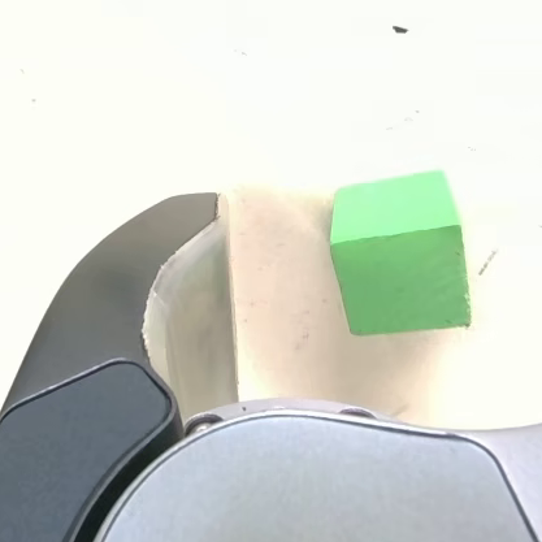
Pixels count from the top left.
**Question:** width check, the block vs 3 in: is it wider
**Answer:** No

